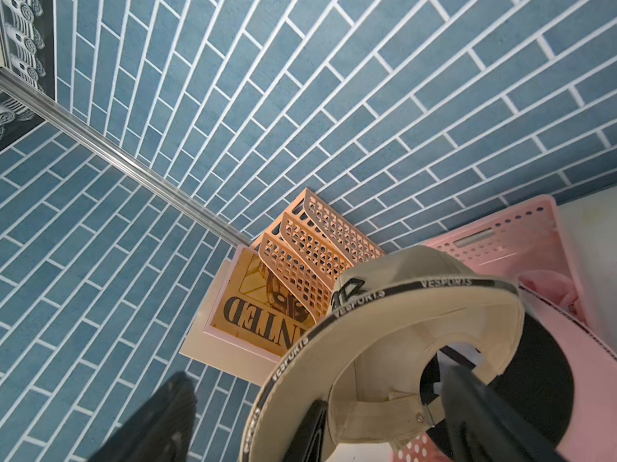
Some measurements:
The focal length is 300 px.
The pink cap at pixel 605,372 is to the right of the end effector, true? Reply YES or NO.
YES
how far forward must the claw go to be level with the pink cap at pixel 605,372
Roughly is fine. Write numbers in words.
twelve centimetres
